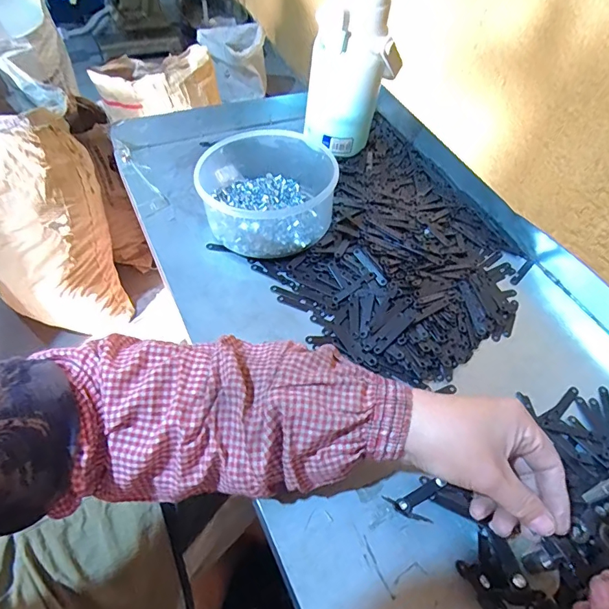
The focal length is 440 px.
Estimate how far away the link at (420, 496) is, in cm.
33.6
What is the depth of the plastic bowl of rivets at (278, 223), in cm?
48.8
